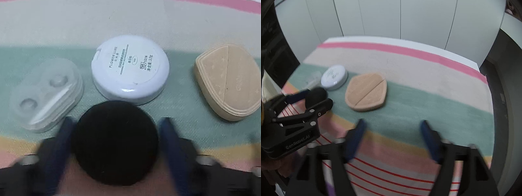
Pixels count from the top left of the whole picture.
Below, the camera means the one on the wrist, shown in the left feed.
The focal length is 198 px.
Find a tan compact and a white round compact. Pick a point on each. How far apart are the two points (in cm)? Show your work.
Tan compact: at (231, 81), depth ≈ 12.1 cm
White round compact: at (131, 69), depth ≈ 12.4 cm
Difference in the image plane ≈ 7.1 cm
Depth difference = 12.4 − 12.1 = 0.3 cm
Straight-line distance = √(difference in the image plane² + depth difference²) = √(7.1² + 0.3²) = 7.1 cm
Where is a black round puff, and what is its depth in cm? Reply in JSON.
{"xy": [113, 142], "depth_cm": 10.3}
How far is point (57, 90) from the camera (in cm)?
12.8
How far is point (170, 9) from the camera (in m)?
0.20
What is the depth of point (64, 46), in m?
0.17
